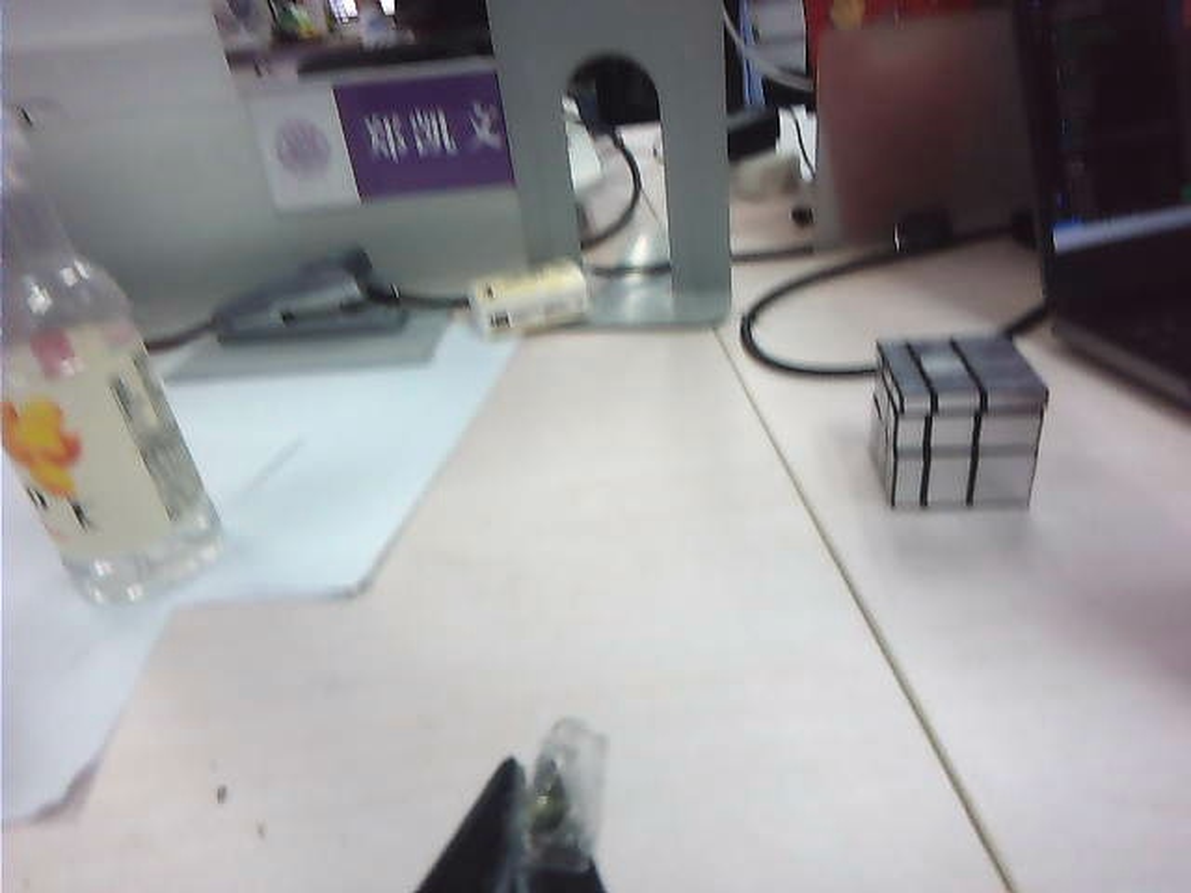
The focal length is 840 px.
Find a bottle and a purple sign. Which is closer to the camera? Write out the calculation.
Bottle: at (97, 451), depth ≈ 34.0 cm
Purple sign: at (419, 134), depth ≈ 59.1 cm
Comparison: 34.0 < 59.1
Answer: bottle
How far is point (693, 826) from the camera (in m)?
0.251
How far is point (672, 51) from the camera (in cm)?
53.6
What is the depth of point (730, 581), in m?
0.345
